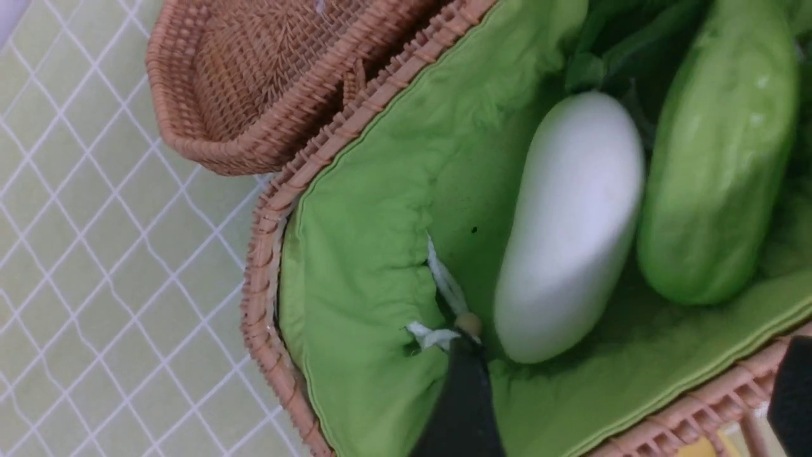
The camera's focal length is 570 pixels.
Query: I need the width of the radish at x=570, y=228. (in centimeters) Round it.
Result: Around 5 cm across.
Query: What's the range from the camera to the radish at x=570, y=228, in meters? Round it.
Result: Depth: 0.24 m.
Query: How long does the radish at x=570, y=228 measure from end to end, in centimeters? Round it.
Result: 12 cm, roughly.
